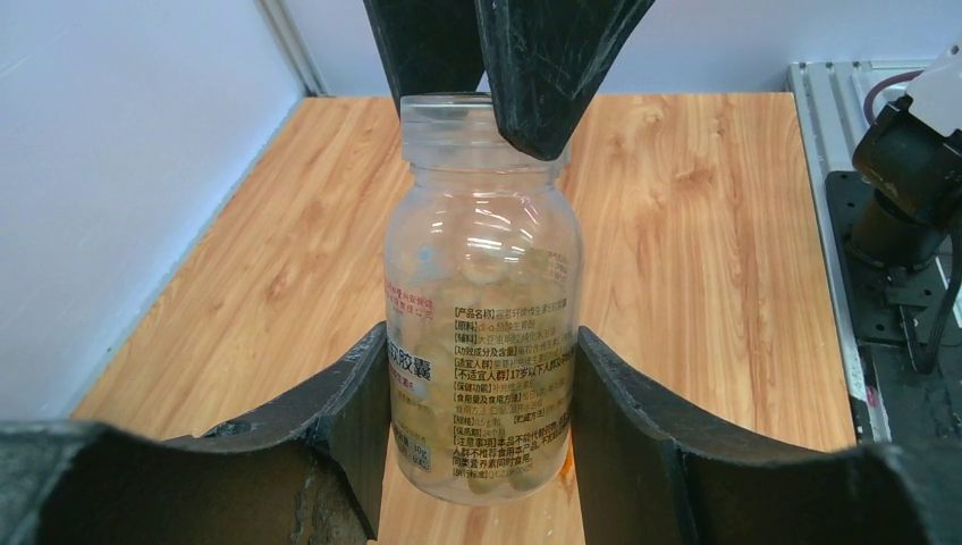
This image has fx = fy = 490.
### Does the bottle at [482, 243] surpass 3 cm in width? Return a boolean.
true

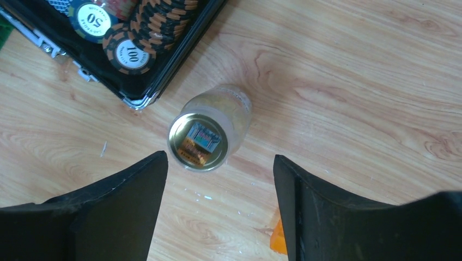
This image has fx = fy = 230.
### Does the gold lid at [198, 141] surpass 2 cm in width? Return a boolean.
true

